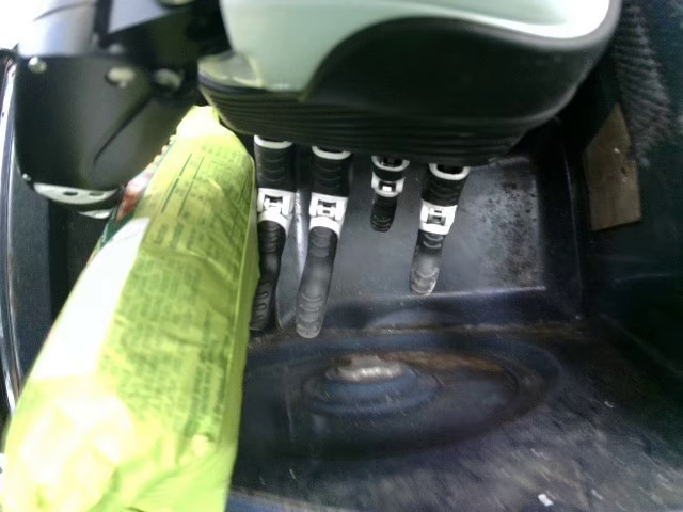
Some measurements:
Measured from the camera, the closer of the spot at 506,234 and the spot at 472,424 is the spot at 472,424.
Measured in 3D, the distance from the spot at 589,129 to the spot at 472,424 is 19 centimeters.
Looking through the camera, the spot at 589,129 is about 22 centimeters away.
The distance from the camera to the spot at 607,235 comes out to 22 centimeters.
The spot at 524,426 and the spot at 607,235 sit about 14 centimeters from each other.
